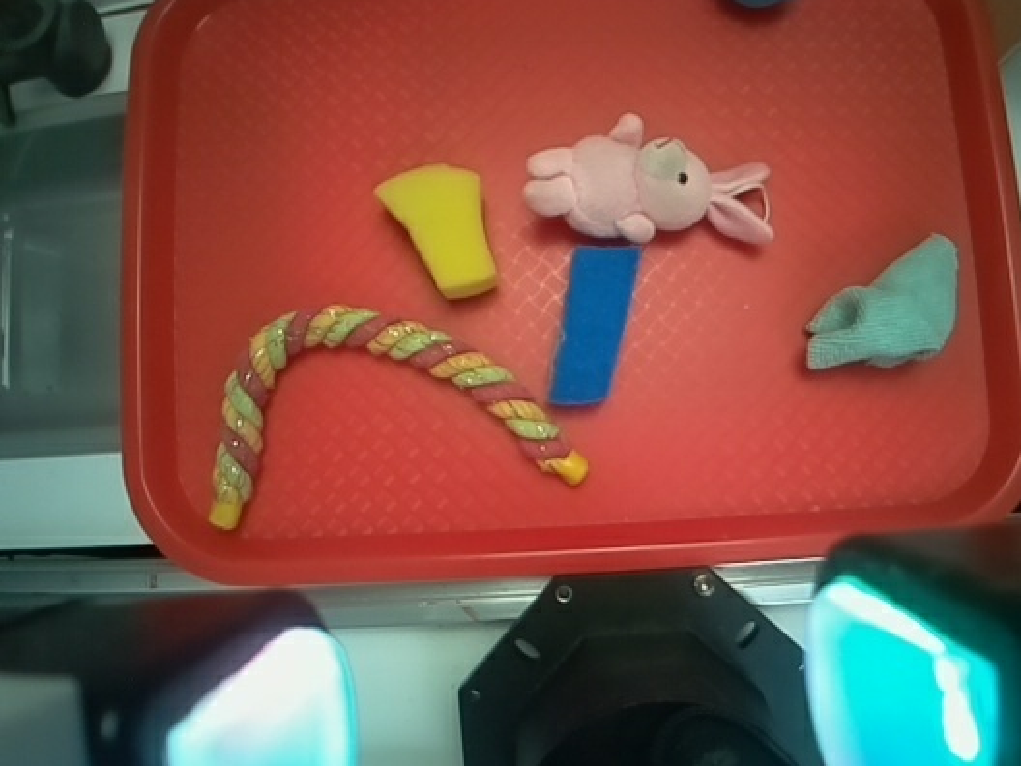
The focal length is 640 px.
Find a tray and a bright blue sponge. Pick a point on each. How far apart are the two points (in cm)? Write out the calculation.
Tray: pixel (291, 124), depth ≈ 29.7 cm
Bright blue sponge: pixel (594, 327), depth ≈ 28.7 cm
Difference across the image ≈ 17.6 cm
Depth difference = 29.7 − 28.7 = 1.0 cm
Distance = √(difference across the image² + depth difference²) = √(17.6² + 1.0²) = 17.6 cm
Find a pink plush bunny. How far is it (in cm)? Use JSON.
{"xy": [639, 190], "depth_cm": 27.7}
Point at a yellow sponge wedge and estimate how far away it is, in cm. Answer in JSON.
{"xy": [439, 225], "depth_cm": 27.8}
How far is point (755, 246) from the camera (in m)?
0.296
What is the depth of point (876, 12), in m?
0.303
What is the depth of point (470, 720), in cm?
26.5
